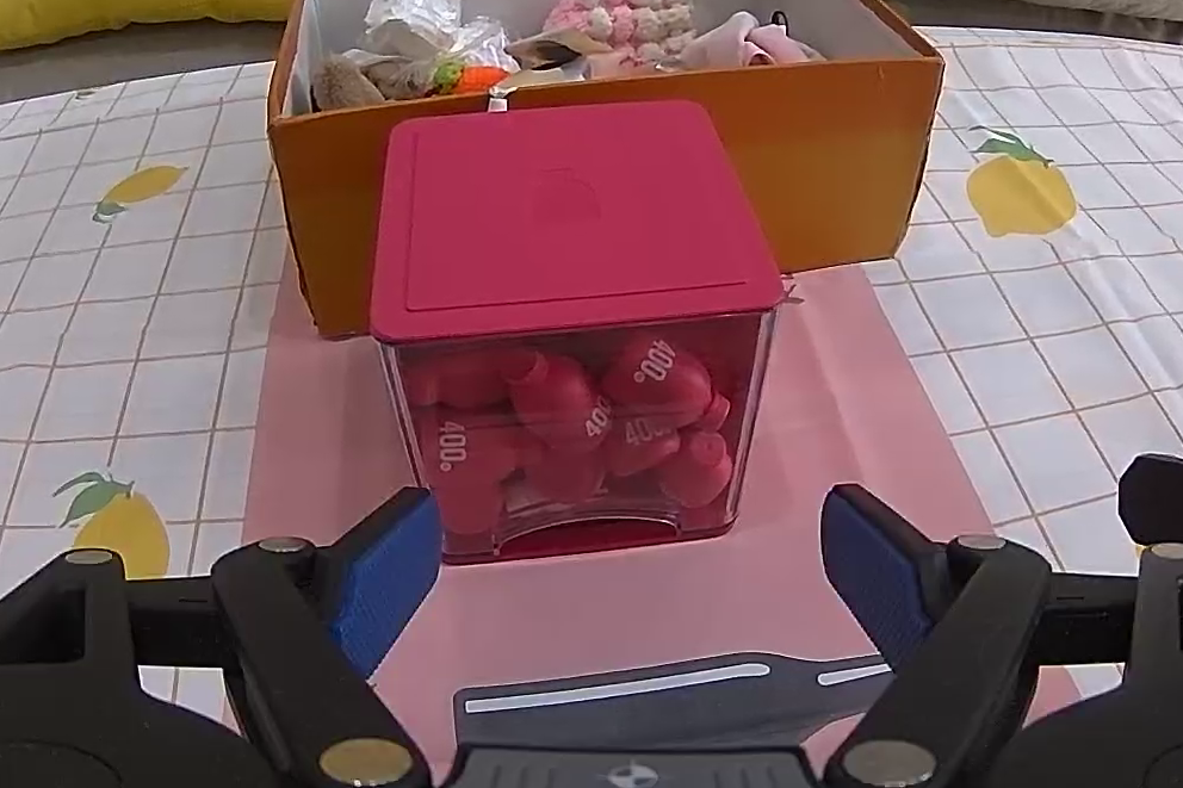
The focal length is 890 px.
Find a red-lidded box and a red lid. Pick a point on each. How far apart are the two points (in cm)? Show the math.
Red-lidded box: pixel (577, 278), depth ≈ 25.4 cm
Red lid: pixel (577, 213), depth ≈ 27.7 cm
Difference in the image plane ≈ 2.0 cm
Depth difference = 27.7 - 25.4 = 2.3 cm
Distance = √(difference in the image plane² + depth difference²) = √(2.0² + 2.3²) = 3.0 cm
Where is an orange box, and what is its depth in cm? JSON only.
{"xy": [822, 138], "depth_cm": 38.3}
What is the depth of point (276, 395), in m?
0.37
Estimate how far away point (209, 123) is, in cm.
53.9
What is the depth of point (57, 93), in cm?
61.2
